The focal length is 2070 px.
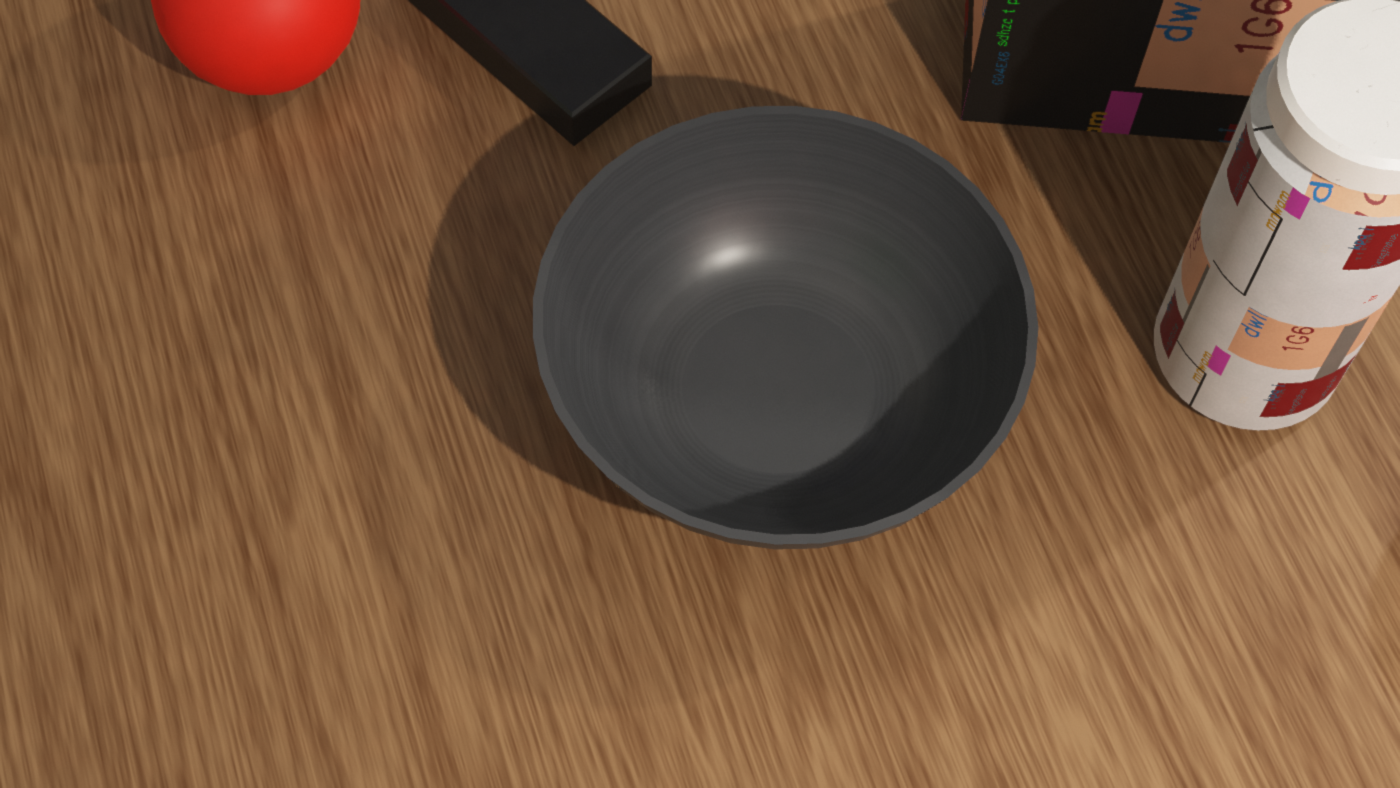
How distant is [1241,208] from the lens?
0.569 meters

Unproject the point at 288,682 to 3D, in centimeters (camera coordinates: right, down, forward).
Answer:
(-12.1, 8.5, 60.9)

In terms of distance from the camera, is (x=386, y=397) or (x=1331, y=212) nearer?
(x=1331, y=212)

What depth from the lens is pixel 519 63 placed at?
693mm

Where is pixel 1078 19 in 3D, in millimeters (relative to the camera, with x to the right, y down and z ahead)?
(120, -118, 654)

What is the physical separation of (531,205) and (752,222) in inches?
3.01

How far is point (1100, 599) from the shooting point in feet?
2.054

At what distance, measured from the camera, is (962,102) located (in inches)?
27.83

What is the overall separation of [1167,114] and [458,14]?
0.791 feet

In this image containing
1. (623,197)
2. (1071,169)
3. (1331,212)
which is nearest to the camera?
(1331,212)

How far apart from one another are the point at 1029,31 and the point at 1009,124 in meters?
0.051

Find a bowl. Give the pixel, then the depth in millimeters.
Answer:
[785,326], 664 millimeters

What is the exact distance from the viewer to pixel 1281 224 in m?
0.557

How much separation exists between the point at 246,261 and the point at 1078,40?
27.9 cm

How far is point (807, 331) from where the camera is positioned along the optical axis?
2.176ft

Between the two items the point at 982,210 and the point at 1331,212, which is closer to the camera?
the point at 1331,212

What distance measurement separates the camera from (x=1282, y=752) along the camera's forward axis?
1.983 ft

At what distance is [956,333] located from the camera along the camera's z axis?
0.645m
